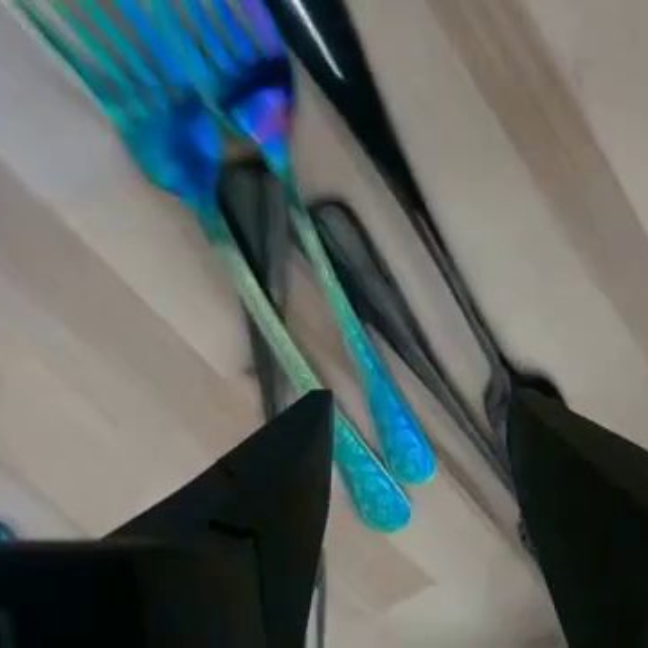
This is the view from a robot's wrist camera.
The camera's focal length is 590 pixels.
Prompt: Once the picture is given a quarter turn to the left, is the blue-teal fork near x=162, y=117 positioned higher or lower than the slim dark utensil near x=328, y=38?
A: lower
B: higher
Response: A

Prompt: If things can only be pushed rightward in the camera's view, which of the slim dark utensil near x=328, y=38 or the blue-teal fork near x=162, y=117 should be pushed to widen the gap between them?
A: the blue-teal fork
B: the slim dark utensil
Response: B

